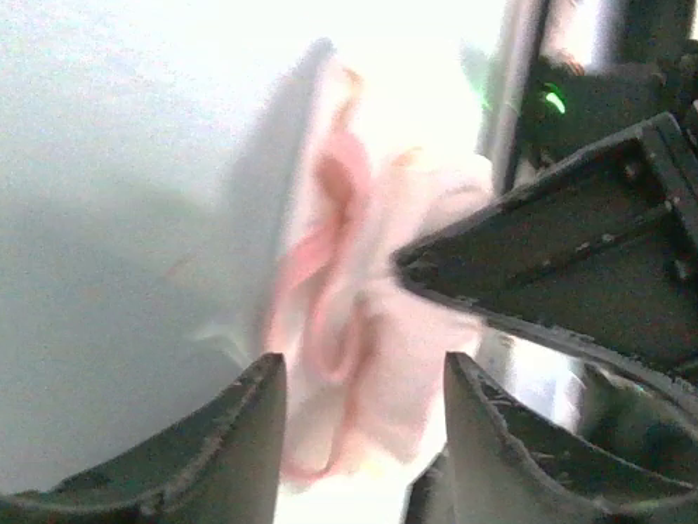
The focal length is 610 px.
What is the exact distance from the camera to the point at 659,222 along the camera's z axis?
15.5 cm

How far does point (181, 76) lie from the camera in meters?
0.121

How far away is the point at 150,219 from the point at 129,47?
3.1 centimetres

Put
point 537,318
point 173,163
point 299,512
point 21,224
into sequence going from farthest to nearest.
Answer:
point 299,512
point 537,318
point 173,163
point 21,224

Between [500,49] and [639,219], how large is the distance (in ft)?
0.490

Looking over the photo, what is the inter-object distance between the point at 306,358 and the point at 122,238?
0.072 m

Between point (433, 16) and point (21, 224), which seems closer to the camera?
point (21, 224)

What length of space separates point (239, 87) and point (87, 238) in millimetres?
49

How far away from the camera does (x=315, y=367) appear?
6.85 inches

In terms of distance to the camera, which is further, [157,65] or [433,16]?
[433,16]

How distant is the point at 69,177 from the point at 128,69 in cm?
2.3

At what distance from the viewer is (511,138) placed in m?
0.300

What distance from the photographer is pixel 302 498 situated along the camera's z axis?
0.182 metres

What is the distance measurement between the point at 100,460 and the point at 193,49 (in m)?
0.082

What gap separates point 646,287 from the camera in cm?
15.3

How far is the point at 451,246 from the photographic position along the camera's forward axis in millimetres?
170

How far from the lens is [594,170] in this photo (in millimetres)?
163

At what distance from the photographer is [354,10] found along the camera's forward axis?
6.70 inches

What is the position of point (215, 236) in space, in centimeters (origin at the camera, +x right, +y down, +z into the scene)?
(-2.9, -0.5, 13.5)

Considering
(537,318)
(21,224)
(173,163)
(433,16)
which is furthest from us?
(433,16)

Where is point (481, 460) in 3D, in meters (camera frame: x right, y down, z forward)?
(0.022, 0.033, 0.097)

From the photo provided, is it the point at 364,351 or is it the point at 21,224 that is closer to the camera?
the point at 21,224

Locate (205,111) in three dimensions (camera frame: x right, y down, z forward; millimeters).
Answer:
(-29, -31, 127)
